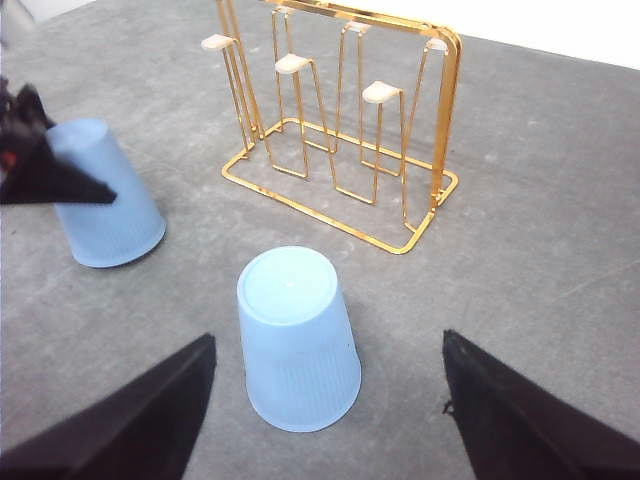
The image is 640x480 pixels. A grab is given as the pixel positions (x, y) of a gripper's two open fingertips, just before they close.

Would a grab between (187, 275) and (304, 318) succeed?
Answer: No

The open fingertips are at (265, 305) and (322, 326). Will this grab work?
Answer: No

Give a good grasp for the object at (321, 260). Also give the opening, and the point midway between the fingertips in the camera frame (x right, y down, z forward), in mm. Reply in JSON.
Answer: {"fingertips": [[224, 341], [363, 312]], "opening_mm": 83, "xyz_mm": [-20, 52, 265]}

